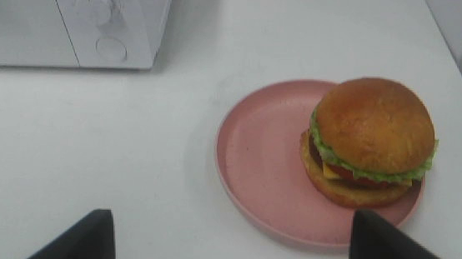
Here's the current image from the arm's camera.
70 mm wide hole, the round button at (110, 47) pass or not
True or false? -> true
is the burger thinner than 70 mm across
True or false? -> false
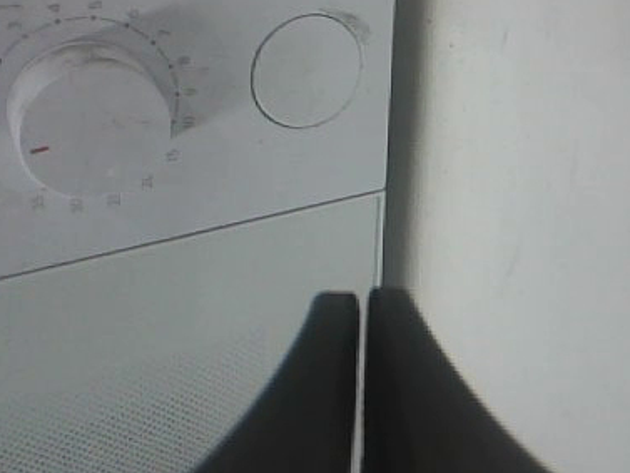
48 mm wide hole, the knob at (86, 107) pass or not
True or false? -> true
